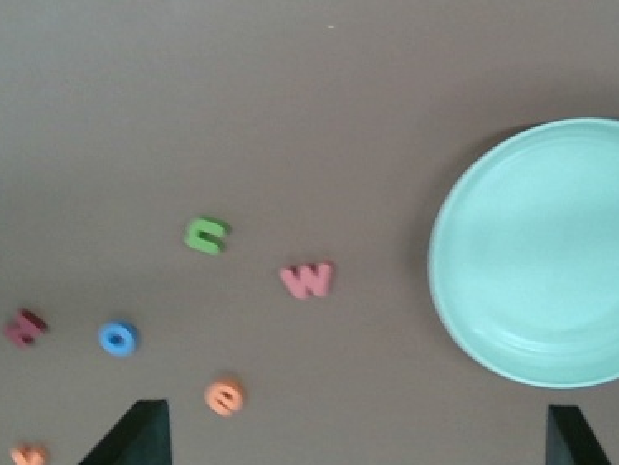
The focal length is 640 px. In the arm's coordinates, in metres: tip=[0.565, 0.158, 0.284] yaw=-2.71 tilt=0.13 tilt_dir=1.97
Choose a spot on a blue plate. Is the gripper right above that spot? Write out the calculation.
Blue plate: at (576, 240)
Spot straight below the gripper: (387, 169)
Offset right in the image ~ 0.133 m
Offset up in the image ~ -0.053 m
Image right, in the arm's axes = (cos(yaw), sin(yaw)) = (cos(-2.71), sin(-2.71)) = (-0.908, -0.418)
Image up, in the arm's axes = (-sin(yaw), cos(yaw)) = (0.418, -0.908)
Move = offset right * image right + offset up * image up = 0.133 * (-0.908, -0.418) + (-0.053) * (0.418, -0.908) = (-0.143, -0.007) m
Goal = tip + move = (0.565, 0.158) + (-0.143, -0.007) = (0.422, 0.151) m
Length of the move = sqrt((-0.143)**2 + (-0.007)**2) = 0.143 m
Lined up (within 0.02 m)? 0.143 >= 0.02, so no
